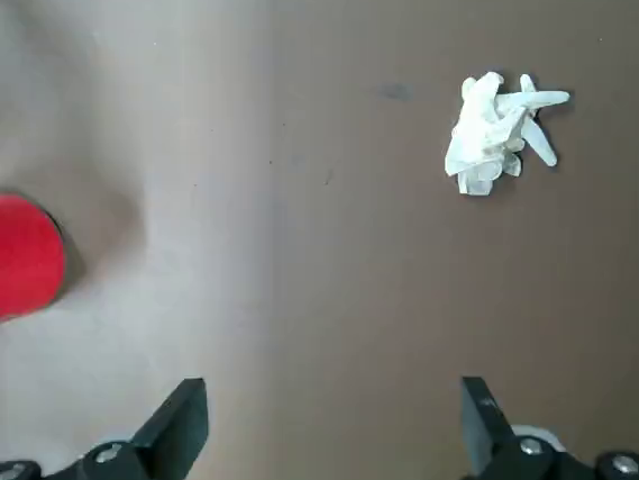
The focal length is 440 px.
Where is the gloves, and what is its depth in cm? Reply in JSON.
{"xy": [494, 135], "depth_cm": 55.6}
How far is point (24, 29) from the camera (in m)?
0.617
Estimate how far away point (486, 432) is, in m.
0.107
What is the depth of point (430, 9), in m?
0.578
